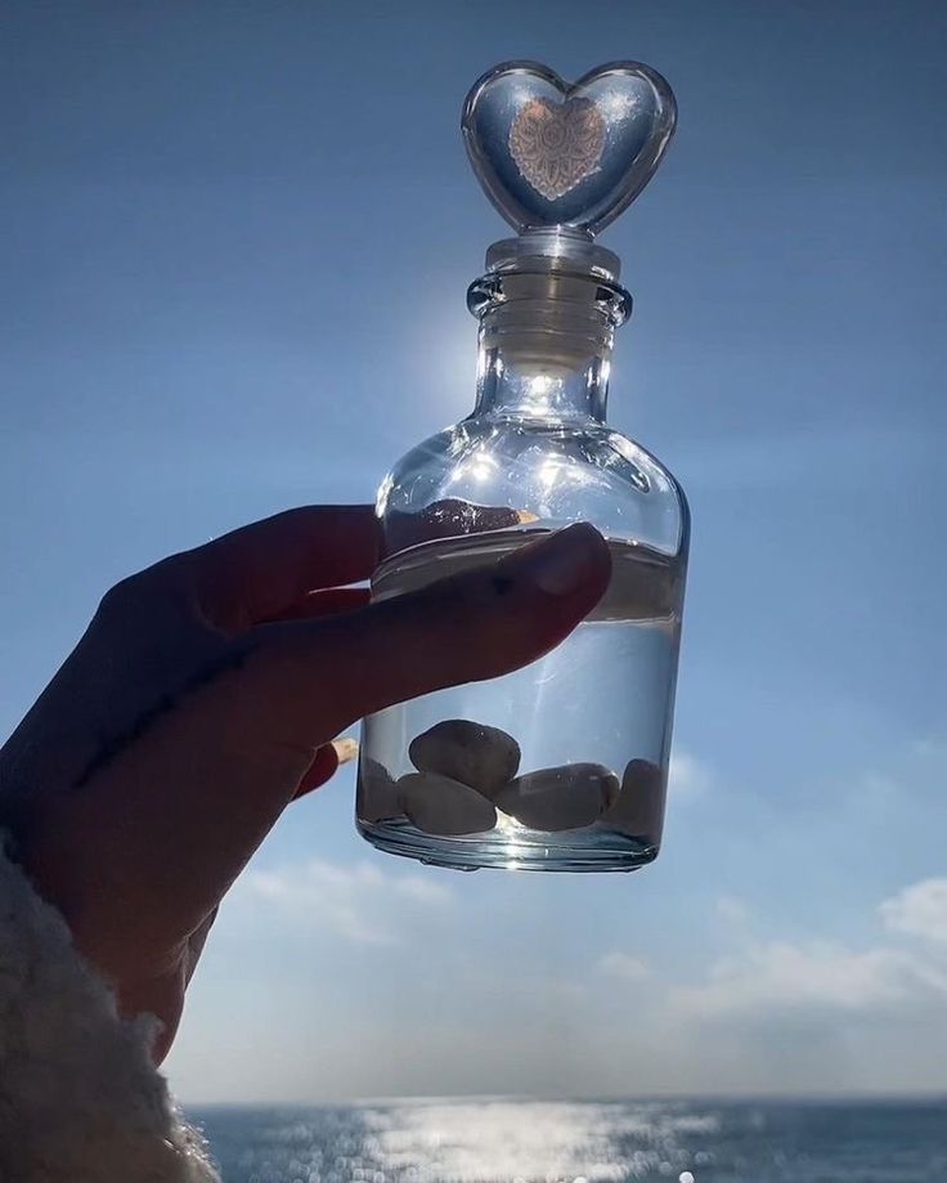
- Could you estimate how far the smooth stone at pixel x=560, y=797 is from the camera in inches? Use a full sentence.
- The range from the camera to the smooth stone at pixel x=560, y=797 is 15.7 in.
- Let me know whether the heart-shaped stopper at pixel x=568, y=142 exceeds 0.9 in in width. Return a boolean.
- True
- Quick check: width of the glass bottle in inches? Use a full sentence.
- Edge to edge, the glass bottle spans 2.3 in.
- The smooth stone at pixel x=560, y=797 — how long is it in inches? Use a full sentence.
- A ruler laid along the smooth stone at pixel x=560, y=797 would read about 0.9 in.
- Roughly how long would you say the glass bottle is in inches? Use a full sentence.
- In the real world, the longest dimension of the glass bottle is about 6.0 in.
